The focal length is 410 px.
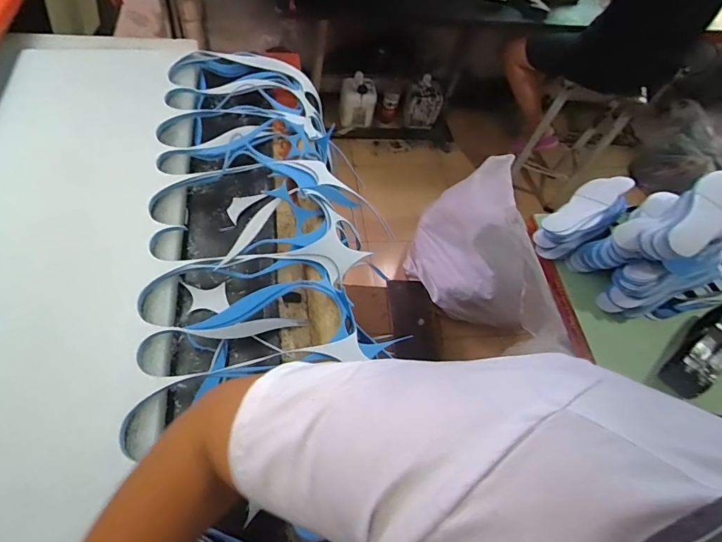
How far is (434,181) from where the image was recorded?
2.370m

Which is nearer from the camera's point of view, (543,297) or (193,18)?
(543,297)

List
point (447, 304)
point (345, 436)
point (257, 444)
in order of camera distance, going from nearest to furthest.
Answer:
point (345, 436)
point (257, 444)
point (447, 304)

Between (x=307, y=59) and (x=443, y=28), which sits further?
(x=307, y=59)

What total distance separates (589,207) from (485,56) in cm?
135.8

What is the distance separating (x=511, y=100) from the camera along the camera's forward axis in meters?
2.209

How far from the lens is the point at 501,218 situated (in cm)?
138.0

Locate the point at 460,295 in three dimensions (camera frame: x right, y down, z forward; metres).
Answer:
(0.375, 0.095, 1.620)

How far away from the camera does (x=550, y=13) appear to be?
1.780 metres

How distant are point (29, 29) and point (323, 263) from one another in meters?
0.802

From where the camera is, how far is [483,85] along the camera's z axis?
2256 millimetres

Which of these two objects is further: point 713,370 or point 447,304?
point 447,304

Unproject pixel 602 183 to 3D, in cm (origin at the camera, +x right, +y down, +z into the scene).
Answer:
(64.8, -23.8, 117.4)

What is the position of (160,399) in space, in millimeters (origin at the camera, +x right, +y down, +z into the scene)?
(-256, 163, 493)

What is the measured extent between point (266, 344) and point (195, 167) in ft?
1.234

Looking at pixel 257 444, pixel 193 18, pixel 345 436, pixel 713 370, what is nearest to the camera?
pixel 345 436

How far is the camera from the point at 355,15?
2052mm

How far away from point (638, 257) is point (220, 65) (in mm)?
976

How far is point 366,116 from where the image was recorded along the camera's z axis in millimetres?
2376

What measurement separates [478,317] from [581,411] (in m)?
1.606

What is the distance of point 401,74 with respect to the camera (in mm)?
2261

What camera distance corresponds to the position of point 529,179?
2446mm

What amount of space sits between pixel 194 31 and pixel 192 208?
173.1cm
